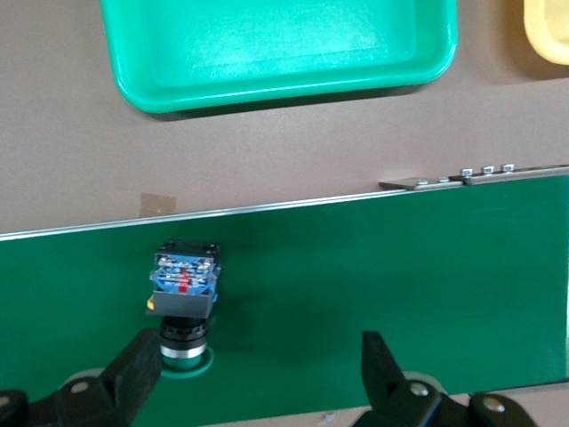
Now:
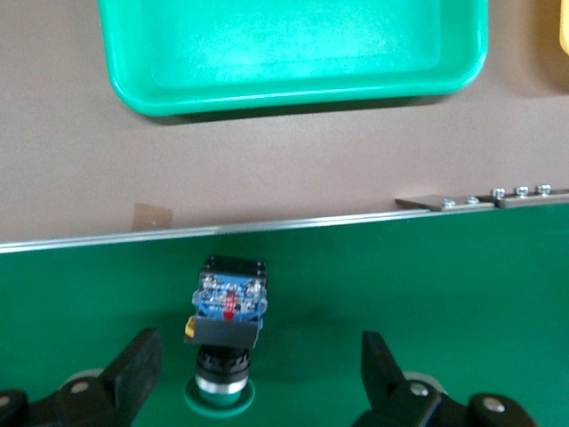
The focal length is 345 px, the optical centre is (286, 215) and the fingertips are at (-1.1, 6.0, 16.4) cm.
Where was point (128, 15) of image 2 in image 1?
[129, 22]
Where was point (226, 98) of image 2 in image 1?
[220, 94]
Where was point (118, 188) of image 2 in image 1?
[125, 180]
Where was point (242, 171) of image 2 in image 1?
[237, 161]
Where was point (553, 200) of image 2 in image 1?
[515, 177]
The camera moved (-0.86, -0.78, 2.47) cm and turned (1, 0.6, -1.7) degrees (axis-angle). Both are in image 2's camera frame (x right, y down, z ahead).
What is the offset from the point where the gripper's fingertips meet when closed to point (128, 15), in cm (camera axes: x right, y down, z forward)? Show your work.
In image 1: (129, 22)
Lens distortion: small
Corrected for the turn = (129, 22) rotated by (-1, -0.6, 1.7) degrees = (132, 24)
Shift in y = 24 − 15 = 9 px, too small to triangulate
Depth by eye ≈ 23.0 cm
Right of the camera ≈ -10.7 cm
Down from the camera ≈ -13.5 cm
Offset = (right, down, depth) − fingertips = (-10.7, -13.5, 23.0) − (-1.1, 6.0, 16.4) = (-9.6, -19.5, 6.6) cm
Between the fingers? no
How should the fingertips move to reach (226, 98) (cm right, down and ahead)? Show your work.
In image 1: (220, 94)
Lens distortion: small
Corrected for the turn = (220, 94) rotated by (-1, -0.6, 1.7) degrees = (220, 99)
Shift in x = 220 − 226 = -6 px, too small to triangulate
Depth by eye ≈ 22.8 cm
Right of the camera = (x − centre x) × depth / focal length = (226 − 286) × 22.8 / 345 = -4.0 cm
Down from the camera = (y − centre y) × depth / focal length = (98 − 215) × 22.8 / 345 = -7.7 cm
Offset = (right, down, depth) − fingertips = (-4.0, -7.7, 22.8) − (-1.1, 6.0, 16.4) = (-2.9, -13.7, 6.4) cm
Between the fingers? no
